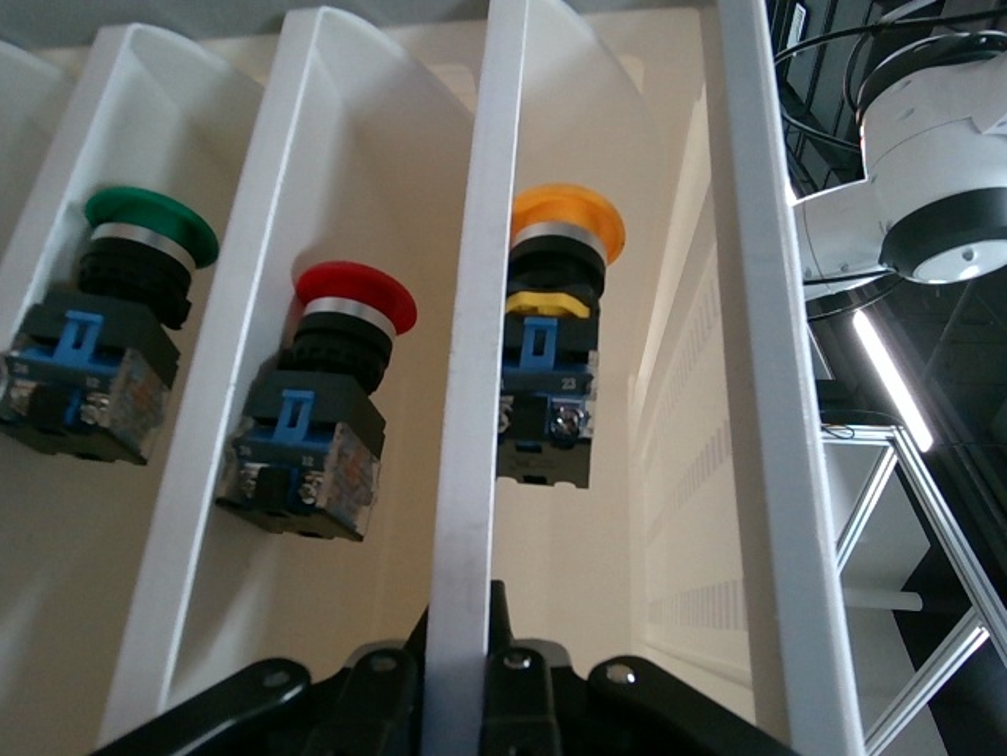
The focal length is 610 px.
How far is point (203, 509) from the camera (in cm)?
13.6
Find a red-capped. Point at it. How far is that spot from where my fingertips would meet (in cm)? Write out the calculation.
Where the fingertips would meet: at (470, 615), depth ≈ 16.4 cm
Red-capped: at (343, 279), depth ≈ 17.9 cm
Ahead = object depth - fingertip depth = 17.9 - 16.4 = 1.5 cm
Right of the fingertips ≈ -3.8 cm
Down from the fingertips ≈ -9.3 cm
Distance = sqrt(ahead^2 + right^2 + down^2) = sqrt(1.5^2 + (-3.8)^2 + (-9.3)^2) = 10.2 cm
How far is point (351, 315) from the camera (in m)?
0.176
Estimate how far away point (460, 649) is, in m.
0.116
